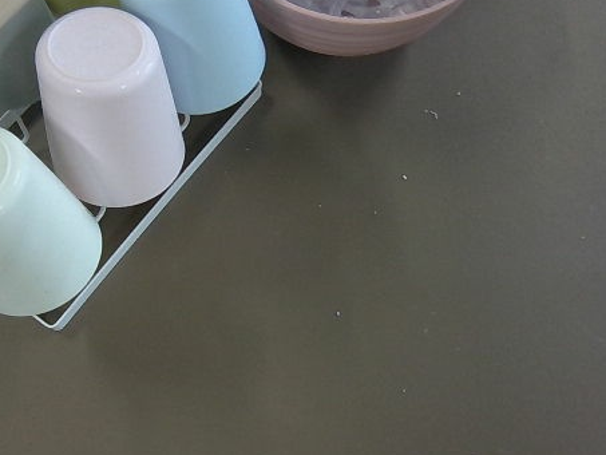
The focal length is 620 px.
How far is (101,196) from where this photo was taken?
1.090 feet

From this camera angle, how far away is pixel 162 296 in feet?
1.361

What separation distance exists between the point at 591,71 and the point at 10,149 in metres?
0.418

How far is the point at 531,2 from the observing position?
50.3cm

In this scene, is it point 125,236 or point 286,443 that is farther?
point 125,236

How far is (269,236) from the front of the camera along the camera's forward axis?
433 millimetres

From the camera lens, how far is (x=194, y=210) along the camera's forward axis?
0.434m

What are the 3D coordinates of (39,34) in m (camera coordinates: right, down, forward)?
(-0.143, -0.105, 0.333)

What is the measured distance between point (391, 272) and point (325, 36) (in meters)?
0.161

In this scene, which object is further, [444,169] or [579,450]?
[444,169]

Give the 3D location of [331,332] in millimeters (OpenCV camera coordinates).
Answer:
(19, 71, 418)

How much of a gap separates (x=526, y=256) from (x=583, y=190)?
2.63 inches

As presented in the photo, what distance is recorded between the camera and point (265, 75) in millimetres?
468

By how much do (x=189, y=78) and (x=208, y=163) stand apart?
0.110 meters

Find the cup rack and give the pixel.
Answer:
(162, 202)

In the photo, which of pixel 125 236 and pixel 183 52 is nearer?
pixel 183 52

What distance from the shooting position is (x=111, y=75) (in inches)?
11.22

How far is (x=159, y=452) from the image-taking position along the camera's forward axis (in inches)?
15.21
